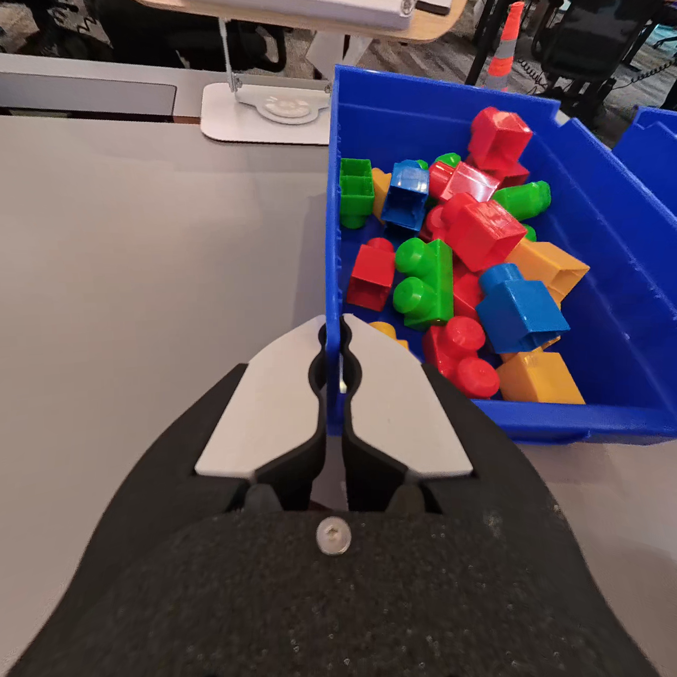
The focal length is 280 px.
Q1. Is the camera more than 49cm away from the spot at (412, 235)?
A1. Nope.

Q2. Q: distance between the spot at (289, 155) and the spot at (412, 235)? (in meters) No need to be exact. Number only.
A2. 0.20

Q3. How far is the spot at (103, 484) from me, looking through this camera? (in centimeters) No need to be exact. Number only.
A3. 15

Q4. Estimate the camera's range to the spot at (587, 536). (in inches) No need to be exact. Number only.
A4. 7

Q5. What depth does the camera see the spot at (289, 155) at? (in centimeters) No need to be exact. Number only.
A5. 35

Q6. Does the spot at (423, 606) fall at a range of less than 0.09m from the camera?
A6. Yep.

